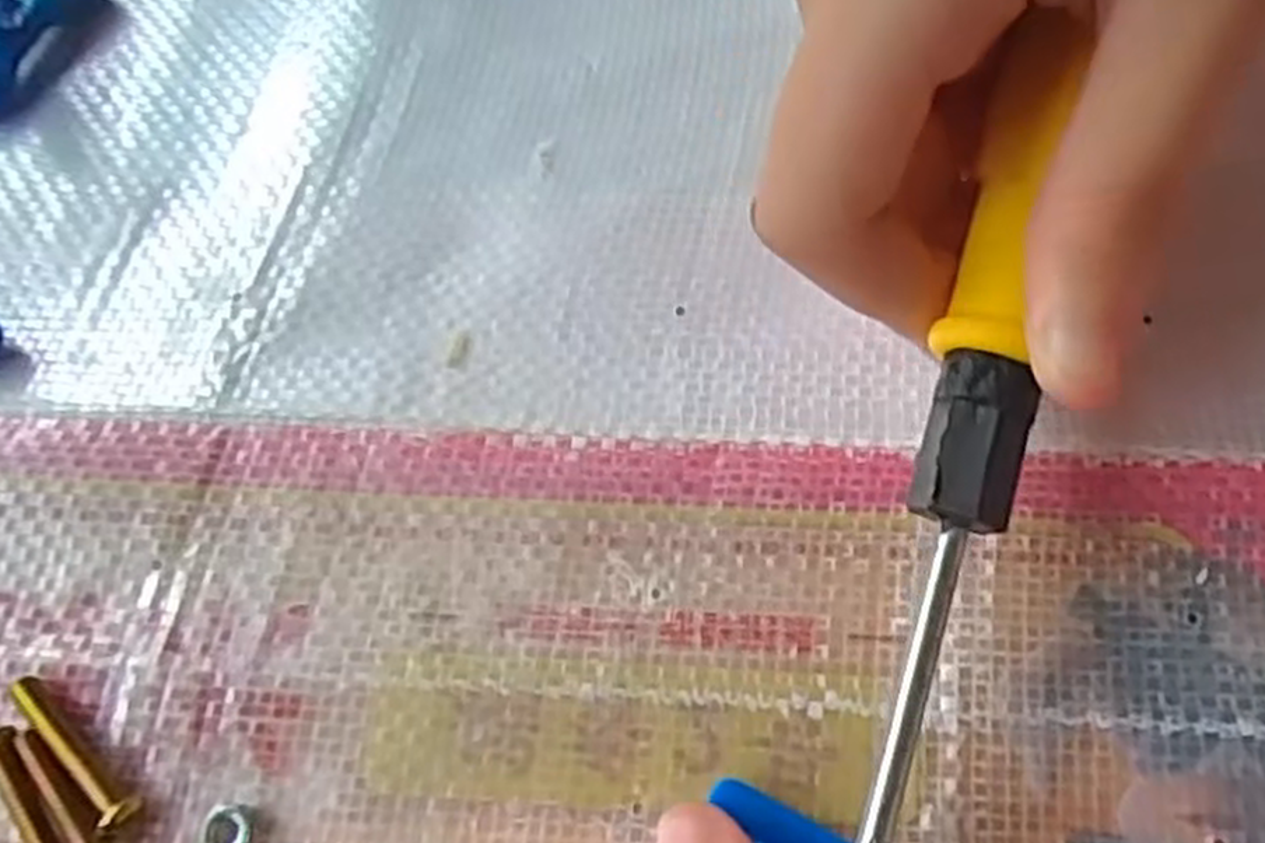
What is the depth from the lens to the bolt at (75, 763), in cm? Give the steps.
Opposite edges: (22, 677), (124, 823)
Actual size across the view: about 2.4 cm
Size in pixels = sqrt((124 - 22)^2 + (823 - 677)^2) = 178 px
Focal length: about 1120 px
Depth = focal length * actual size / size in pixels = 1120 * 2.4 / 178 = 15.1 cm
